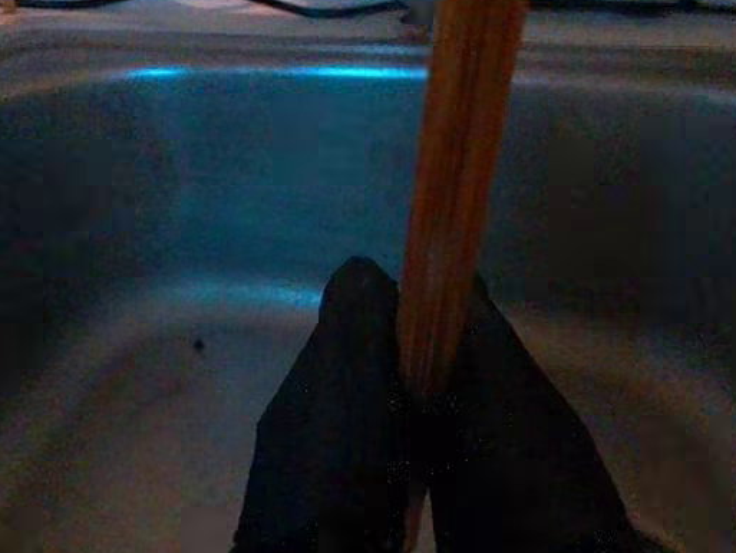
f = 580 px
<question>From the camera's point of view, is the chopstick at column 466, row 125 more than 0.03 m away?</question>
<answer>Yes</answer>
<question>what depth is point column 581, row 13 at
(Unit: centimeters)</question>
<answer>About 32.9 cm</answer>
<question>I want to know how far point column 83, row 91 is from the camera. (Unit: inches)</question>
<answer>About 11.8 in</answer>
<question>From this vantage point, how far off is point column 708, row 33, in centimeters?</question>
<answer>About 30.9 cm</answer>
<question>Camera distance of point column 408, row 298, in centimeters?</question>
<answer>About 6.8 cm</answer>
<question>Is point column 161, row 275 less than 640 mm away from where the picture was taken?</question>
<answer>Yes</answer>
